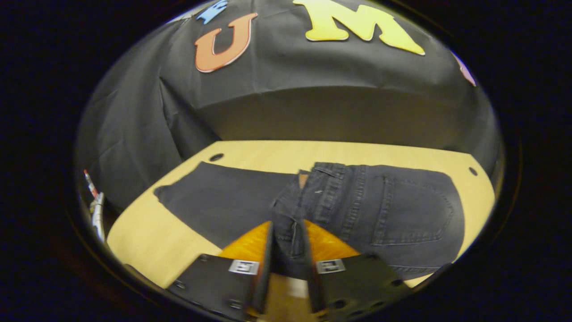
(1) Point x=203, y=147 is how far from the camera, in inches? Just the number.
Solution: 22.2
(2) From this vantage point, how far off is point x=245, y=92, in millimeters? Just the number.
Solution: 398
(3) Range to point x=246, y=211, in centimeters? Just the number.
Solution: 20.7
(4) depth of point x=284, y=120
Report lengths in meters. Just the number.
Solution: 0.438
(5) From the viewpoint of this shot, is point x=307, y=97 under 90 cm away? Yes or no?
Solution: Yes
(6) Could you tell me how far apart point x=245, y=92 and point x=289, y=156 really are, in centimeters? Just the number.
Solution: 28.0
